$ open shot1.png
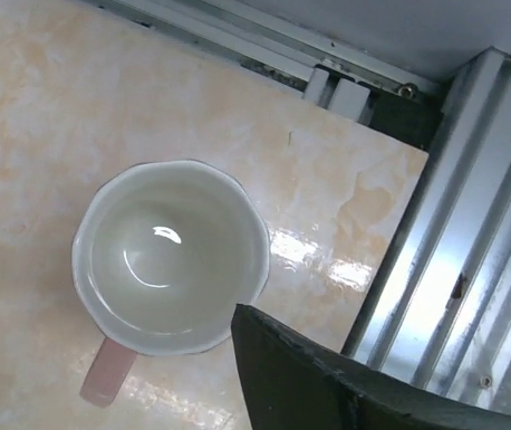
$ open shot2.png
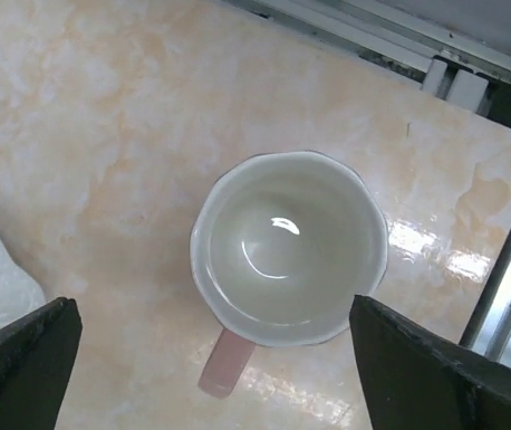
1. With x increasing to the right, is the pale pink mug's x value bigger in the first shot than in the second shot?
no
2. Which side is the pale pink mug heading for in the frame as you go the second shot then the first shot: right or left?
left
